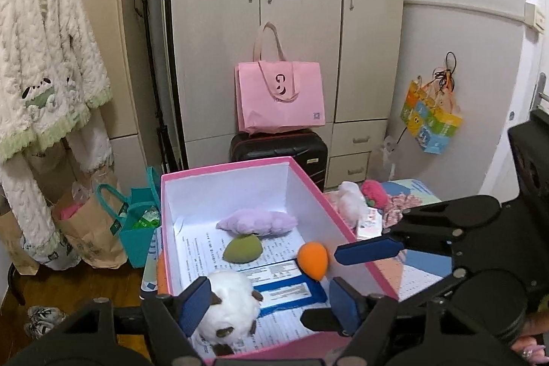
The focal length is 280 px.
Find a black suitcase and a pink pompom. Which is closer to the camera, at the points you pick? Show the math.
Black suitcase: at (305, 146), depth: about 99.9 cm
Pink pompom: at (372, 190), depth: about 47.2 cm
Comparison: 47.2 < 99.9
Answer: pink pompom
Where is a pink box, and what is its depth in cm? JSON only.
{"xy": [200, 197], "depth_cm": 42.4}
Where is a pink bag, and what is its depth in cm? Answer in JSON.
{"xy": [280, 96], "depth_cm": 94.2}
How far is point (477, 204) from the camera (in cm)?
15.8
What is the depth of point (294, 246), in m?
0.430
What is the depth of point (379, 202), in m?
0.464
